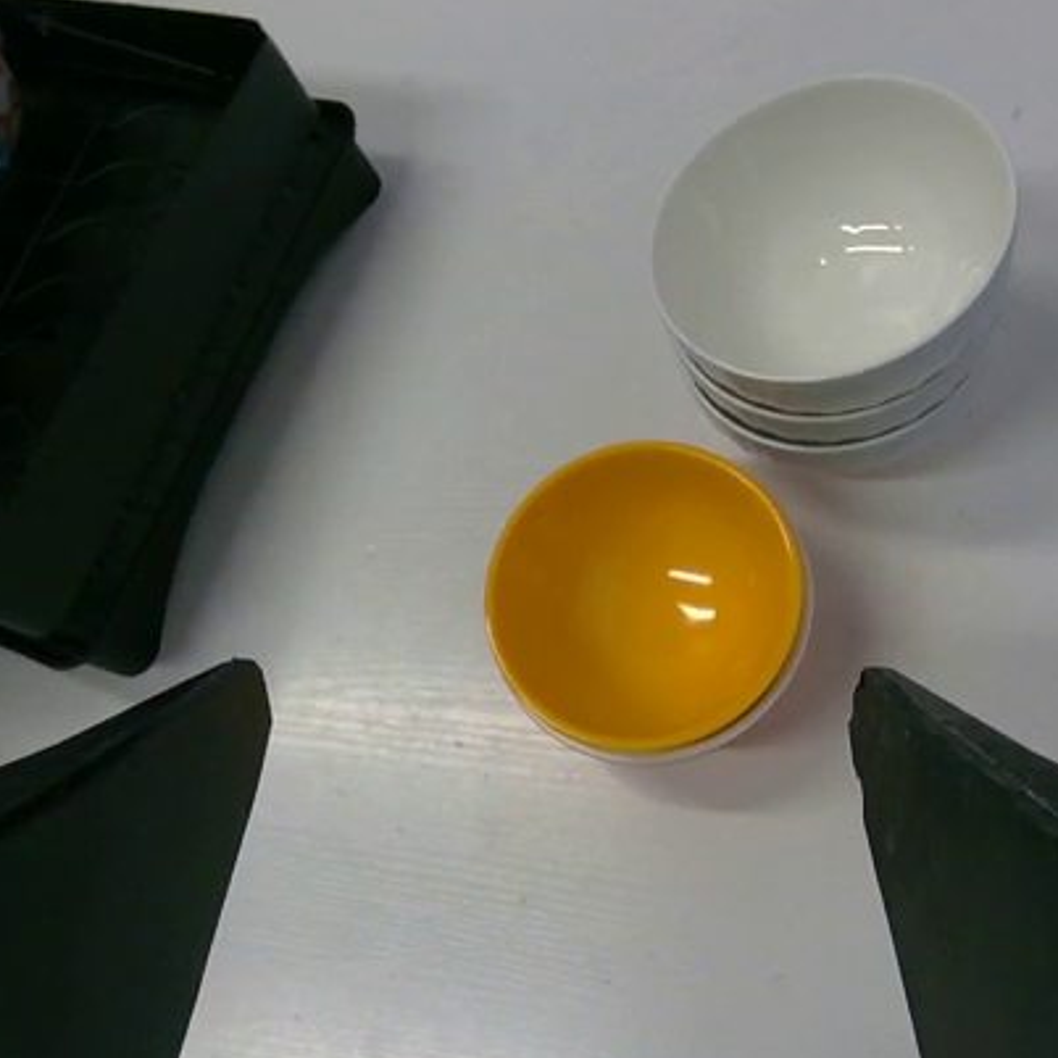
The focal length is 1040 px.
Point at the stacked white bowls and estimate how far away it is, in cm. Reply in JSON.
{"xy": [838, 251], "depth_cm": 37.1}
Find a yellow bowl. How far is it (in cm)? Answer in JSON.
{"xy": [648, 593], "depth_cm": 39.6}
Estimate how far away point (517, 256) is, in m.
0.50
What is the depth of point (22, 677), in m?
0.50
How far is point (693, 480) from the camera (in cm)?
37.6
